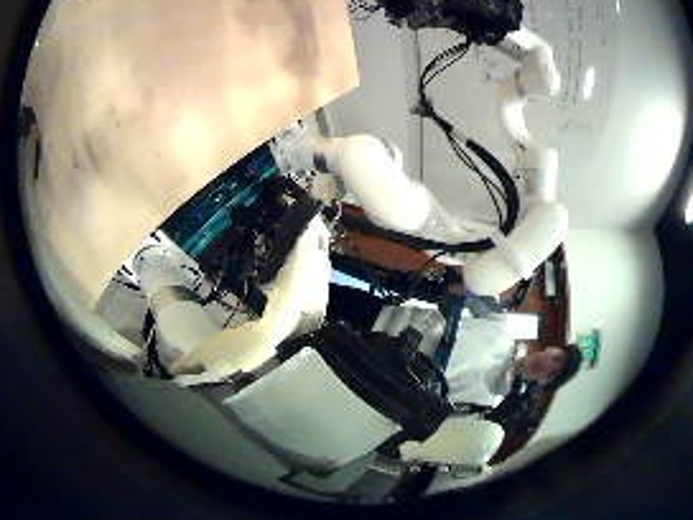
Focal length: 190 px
> From this vantage point, how far off is point (x=490, y=1) in cm?
The depth is 4.1 cm.
> Depth estimate for point (x=467, y=34), please. In cm, please.
It's 13.5 cm away.
> Point (x=281, y=16) vs point (x=301, y=72), which is nearer the lens?
Point (x=281, y=16) is nearer the lens.
> Let me know the depth of point (x=220, y=16). In cm, please.
The depth is 11.3 cm.
> Could you work out the distance between point (x=490, y=1) and point (x=398, y=1) in cm?
~14.3 cm
> Camera distance of point (x=383, y=52) in cm?
I'd estimate 59.0 cm.
> how far away is point (x=398, y=1) from the camera in this shot
In cm, please.
Approximately 7.9 cm.
> Please estimate how far point (x=220, y=16) lies from point (x=301, y=72). In cm, please.
~25.3 cm
